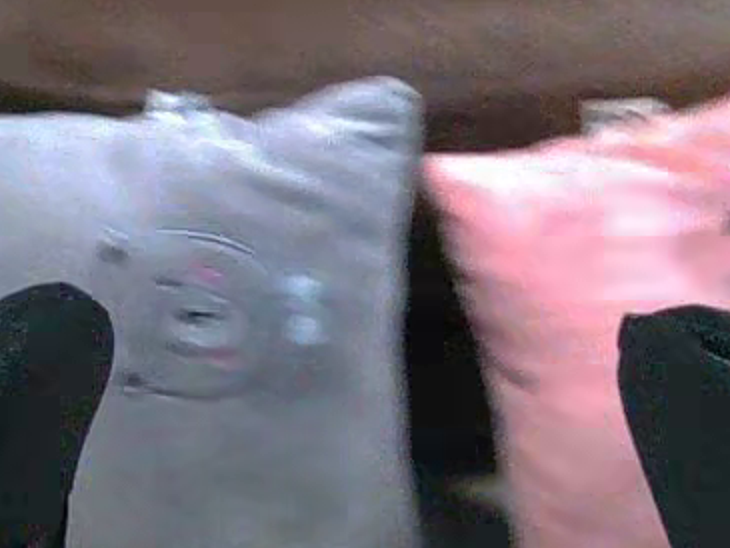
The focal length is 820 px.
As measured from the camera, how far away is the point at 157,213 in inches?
13.21

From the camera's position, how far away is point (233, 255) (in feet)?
1.090

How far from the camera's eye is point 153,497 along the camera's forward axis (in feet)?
1.208

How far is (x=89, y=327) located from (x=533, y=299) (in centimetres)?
28.5

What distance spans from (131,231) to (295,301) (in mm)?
76

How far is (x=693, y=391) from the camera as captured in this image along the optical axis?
3.48 inches

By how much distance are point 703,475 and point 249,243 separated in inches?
10.27

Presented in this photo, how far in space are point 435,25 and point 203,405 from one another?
0.676 ft

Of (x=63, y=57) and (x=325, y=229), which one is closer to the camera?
(x=325, y=229)

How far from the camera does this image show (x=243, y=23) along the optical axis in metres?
0.405

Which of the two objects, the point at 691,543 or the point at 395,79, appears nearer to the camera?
the point at 691,543

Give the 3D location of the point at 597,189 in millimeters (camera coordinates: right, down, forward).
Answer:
(95, -35, 345)

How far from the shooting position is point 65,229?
1.137ft

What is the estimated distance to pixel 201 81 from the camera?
1.336ft

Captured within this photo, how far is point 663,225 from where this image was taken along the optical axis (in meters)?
0.337

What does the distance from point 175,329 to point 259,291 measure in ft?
0.130

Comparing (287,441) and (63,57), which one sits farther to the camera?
(63,57)

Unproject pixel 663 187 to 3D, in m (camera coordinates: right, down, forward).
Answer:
(0.120, -0.035, 0.340)

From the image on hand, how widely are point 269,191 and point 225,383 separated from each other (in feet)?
0.275

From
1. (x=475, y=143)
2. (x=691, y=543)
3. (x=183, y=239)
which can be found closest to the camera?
(x=691, y=543)

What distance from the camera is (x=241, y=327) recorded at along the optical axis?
337 millimetres

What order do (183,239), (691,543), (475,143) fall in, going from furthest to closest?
(475,143) > (183,239) > (691,543)

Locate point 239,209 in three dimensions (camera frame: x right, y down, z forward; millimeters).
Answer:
(-52, -27, 332)
